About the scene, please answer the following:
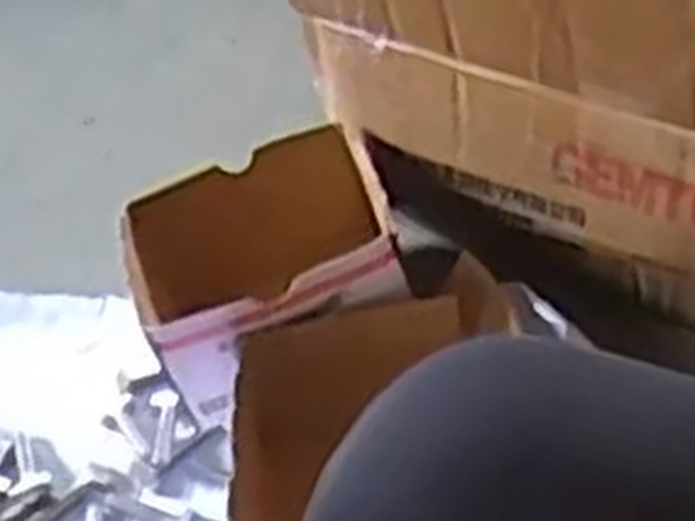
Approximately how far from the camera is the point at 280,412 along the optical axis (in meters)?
0.78

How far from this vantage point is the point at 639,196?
2.495 feet

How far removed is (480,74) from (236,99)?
0.958 ft

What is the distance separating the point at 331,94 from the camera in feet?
2.79

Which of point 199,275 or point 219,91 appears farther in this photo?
point 219,91

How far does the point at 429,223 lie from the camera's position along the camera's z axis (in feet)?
2.98

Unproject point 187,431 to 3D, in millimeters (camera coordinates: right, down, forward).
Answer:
(-90, 99, 840)

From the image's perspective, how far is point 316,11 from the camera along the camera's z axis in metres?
0.81

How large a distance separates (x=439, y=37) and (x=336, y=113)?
110 millimetres

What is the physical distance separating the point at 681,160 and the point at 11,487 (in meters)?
0.42

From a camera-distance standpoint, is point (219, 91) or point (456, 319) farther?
point (219, 91)

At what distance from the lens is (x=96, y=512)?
82.3 cm

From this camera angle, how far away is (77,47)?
1098 millimetres

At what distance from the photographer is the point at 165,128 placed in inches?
40.82

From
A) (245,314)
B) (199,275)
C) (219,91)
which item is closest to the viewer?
(245,314)

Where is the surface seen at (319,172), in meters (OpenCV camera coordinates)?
(-0.016, -0.056, 0.874)

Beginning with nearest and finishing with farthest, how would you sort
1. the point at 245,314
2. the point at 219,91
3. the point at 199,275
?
the point at 245,314, the point at 199,275, the point at 219,91

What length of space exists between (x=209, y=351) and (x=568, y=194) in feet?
0.72

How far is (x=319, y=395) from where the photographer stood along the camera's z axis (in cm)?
78.3

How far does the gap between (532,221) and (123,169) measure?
1.121ft

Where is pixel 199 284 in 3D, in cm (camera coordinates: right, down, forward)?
(-9.0, 1.4, 89.1)

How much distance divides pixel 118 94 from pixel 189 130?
0.251 feet
